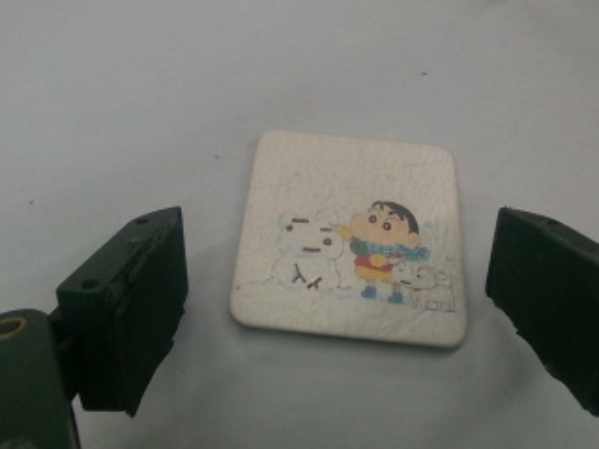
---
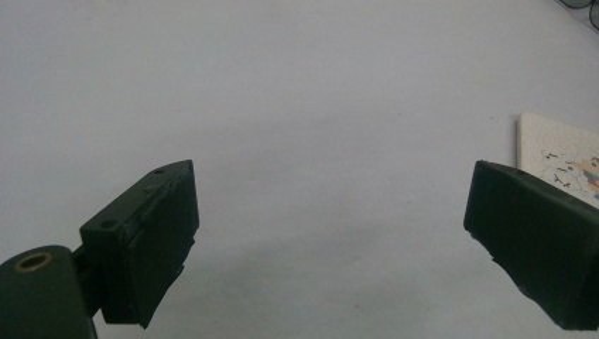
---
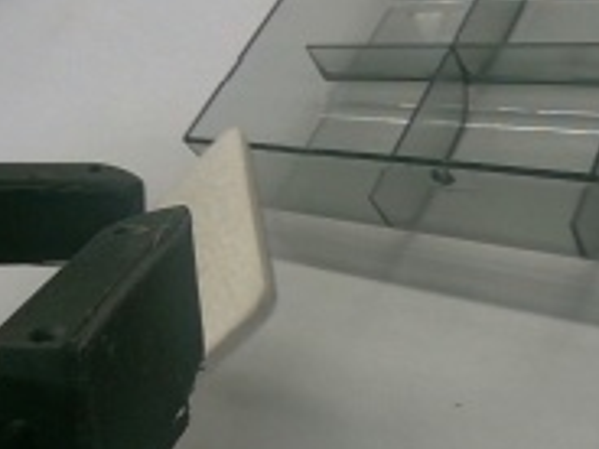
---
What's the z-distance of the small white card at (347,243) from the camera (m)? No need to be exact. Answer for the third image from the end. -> From the lens, the small white card at (347,243) is about 0.11 metres away.
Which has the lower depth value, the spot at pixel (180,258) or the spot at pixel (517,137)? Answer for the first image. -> Depth-wise, of the spot at pixel (180,258) and the spot at pixel (517,137), the nearer is the spot at pixel (180,258).
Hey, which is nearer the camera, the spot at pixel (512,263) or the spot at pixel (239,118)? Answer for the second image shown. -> Of the spot at pixel (239,118) and the spot at pixel (512,263), the one nearer the lens is the spot at pixel (512,263).
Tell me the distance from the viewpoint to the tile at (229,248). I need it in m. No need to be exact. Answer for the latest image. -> By my estimate, the tile at (229,248) is 0.13 metres from the camera.
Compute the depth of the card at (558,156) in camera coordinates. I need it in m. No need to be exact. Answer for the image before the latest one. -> Along the camera's viewing axis, the card at (558,156) is 0.15 metres out.
